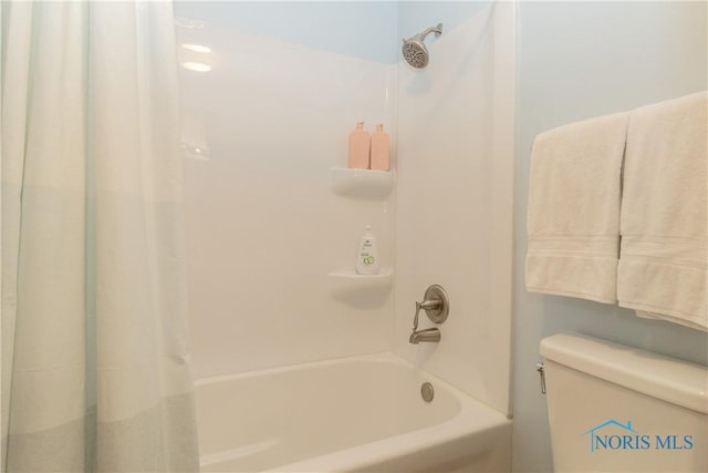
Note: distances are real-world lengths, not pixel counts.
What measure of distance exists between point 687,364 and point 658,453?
0.18 m

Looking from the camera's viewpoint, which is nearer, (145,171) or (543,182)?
(145,171)

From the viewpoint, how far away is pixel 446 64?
4.52ft

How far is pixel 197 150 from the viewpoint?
1.38 meters

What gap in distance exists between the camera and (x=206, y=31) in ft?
4.54

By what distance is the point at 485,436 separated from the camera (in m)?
1.07

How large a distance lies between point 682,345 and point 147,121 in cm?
116

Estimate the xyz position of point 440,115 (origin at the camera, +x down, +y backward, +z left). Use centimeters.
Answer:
(-46, -142, -33)

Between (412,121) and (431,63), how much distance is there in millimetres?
234

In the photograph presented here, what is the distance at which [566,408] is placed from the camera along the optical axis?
2.66 ft

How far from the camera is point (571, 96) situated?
0.95 m

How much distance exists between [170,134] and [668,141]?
0.95 metres

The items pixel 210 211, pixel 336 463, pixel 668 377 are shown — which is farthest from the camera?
pixel 210 211

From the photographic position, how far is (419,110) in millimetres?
1533

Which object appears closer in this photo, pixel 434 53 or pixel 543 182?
pixel 543 182

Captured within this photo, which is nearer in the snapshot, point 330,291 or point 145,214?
point 145,214

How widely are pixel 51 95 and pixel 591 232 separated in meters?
1.07

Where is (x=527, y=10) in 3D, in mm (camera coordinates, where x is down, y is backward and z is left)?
(-654, -1069, -502)

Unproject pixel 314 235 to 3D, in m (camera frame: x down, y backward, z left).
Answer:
(0.00, -1.58, 0.17)

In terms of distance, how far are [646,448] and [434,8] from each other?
152 centimetres

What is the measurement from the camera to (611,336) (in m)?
0.86

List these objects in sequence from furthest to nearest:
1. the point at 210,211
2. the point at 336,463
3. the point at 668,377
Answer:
the point at 210,211 → the point at 336,463 → the point at 668,377

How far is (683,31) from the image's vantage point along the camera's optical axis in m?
0.74
